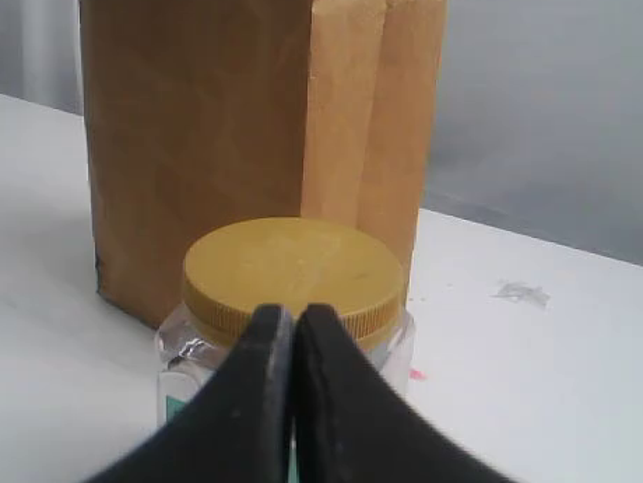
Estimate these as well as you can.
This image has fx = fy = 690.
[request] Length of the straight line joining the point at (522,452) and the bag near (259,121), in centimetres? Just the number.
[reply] 25.7
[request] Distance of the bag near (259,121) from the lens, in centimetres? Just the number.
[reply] 38.6
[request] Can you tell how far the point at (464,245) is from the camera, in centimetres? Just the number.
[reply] 70.0
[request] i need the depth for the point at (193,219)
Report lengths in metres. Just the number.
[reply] 0.447
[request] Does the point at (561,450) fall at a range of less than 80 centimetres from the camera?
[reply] yes
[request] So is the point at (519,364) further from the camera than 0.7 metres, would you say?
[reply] no
